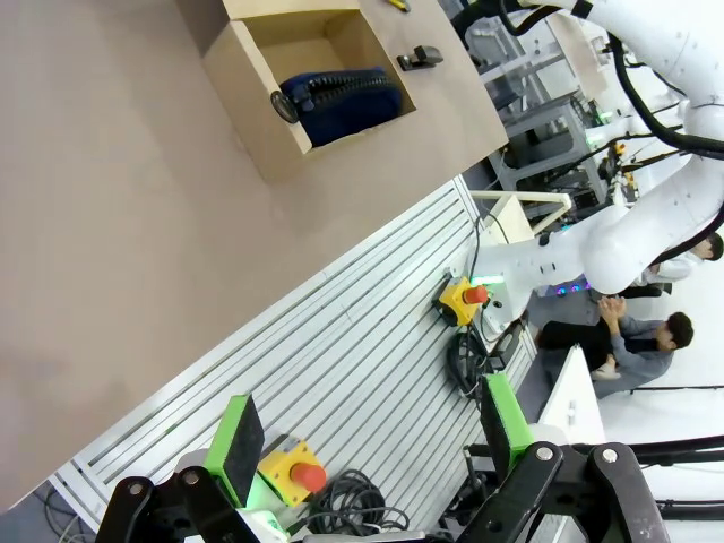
Q1. Please tell me the depth of the yellow emergency-stop button seen at (463,299) as seen from the camera. Measure in centimeters. A rough figure will do. Leave out the unit. (Use "missing" if it's out of view.)
A1. 83

Q2. Tell me if the surface at (671,268) is farther away than the surface at (401,479).
A2. yes

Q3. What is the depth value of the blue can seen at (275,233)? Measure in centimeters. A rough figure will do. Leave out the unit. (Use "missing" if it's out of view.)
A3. missing

Q4. How much distance lies between the surface at (630,263) and the surface at (377,359), point to point? Measure in centimeters. A rough figure will do. Leave out the unit.
A4. 50

